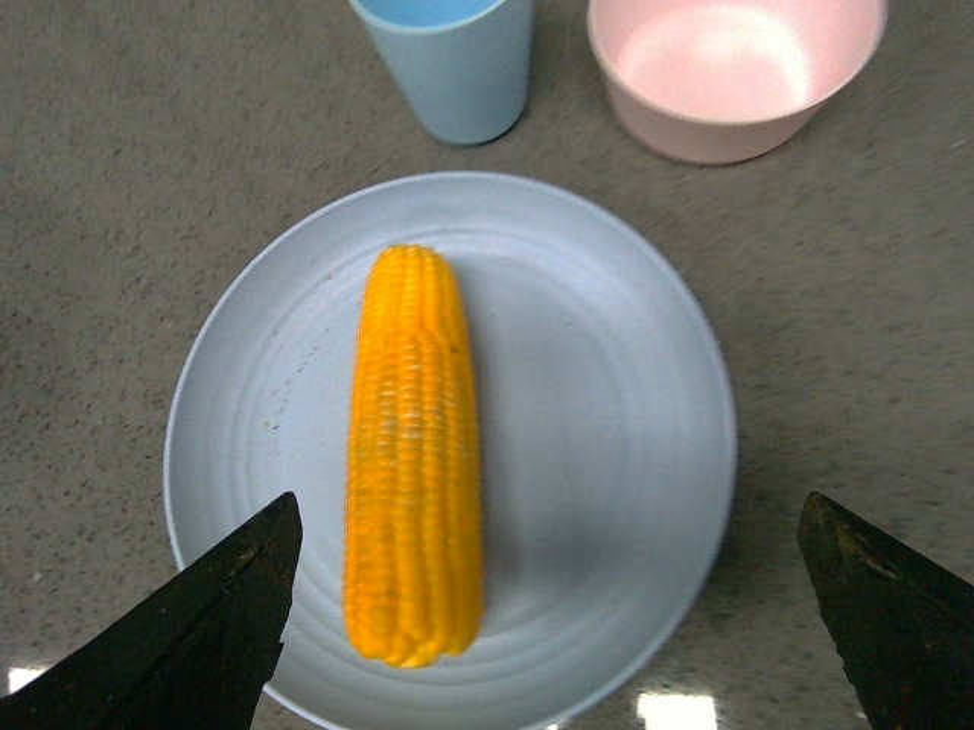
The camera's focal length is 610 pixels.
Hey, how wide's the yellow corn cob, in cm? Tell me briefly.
Maybe 4.6 centimetres.

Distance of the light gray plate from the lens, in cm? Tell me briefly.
24.6 centimetres, roughly.

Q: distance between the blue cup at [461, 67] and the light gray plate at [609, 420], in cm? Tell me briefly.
That's roughly 15.7 centimetres.

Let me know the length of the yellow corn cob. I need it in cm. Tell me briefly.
Probably 15.3 centimetres.

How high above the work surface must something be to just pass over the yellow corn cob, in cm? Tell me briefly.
It reaches 5.4 centimetres.

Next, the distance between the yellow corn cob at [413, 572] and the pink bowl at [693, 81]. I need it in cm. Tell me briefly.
Around 26.3 centimetres.

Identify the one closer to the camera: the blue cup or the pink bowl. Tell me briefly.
That's the blue cup.

